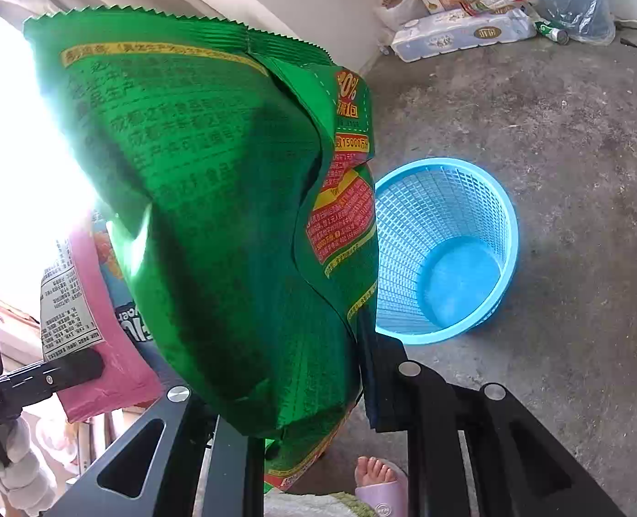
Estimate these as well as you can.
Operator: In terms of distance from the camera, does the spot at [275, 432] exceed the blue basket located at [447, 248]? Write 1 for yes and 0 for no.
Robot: 0
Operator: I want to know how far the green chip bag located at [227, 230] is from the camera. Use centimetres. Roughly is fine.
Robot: 6 cm
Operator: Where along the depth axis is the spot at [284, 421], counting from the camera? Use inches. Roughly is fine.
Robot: 3 in
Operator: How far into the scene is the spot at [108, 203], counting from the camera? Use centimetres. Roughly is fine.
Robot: 5 cm
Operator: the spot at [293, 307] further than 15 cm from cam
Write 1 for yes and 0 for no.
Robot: 0
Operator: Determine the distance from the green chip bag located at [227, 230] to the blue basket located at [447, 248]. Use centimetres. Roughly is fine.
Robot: 51 cm
